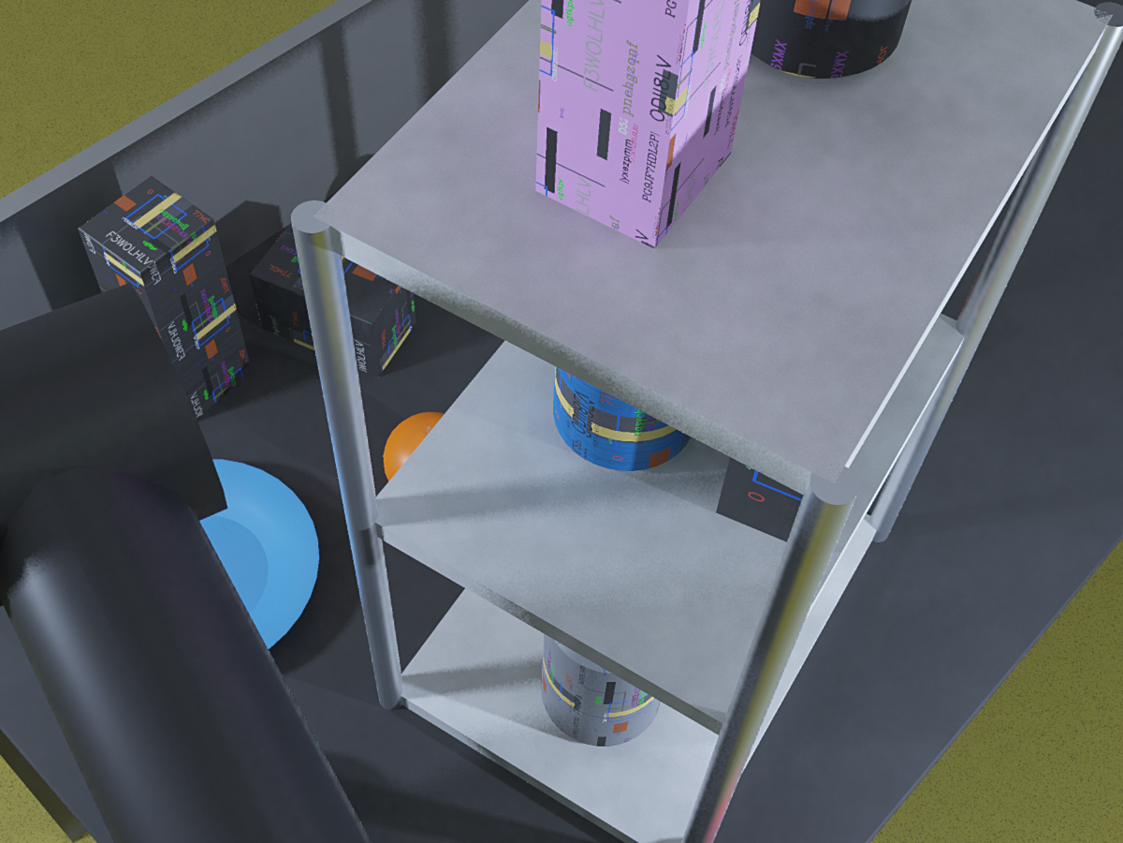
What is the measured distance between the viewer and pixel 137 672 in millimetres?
487

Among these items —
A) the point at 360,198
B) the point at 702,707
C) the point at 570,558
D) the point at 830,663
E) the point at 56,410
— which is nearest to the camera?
the point at 56,410

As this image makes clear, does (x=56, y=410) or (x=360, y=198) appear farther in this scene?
(x=360, y=198)

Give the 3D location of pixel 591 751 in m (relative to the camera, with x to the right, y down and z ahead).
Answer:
(0.022, 0.239, 0.988)

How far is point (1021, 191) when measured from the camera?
78.7 cm

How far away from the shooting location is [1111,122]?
4.627ft

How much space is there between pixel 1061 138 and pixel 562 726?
1.705 ft

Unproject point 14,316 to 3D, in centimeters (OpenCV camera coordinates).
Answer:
(-44.0, -8.5, 109.4)

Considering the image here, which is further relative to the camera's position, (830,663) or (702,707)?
(830,663)

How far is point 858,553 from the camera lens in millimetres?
1090

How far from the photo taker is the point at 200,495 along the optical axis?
55.0 centimetres

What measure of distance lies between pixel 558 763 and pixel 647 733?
0.227 feet

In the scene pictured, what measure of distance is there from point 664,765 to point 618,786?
3.8 centimetres

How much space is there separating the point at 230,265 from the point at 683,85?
0.82 metres

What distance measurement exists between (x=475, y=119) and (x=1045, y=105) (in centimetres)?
27.1

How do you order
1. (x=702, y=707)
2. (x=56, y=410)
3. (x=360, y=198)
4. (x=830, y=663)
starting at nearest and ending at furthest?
(x=56, y=410) < (x=360, y=198) < (x=702, y=707) < (x=830, y=663)

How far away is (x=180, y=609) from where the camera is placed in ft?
1.65

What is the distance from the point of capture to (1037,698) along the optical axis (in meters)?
1.89

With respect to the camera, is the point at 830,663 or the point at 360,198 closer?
the point at 360,198

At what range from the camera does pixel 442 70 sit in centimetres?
132.1

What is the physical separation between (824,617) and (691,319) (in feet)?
1.80

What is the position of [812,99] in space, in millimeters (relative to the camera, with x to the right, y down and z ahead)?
(119, -152, 645)

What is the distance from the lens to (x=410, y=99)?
4.303 ft
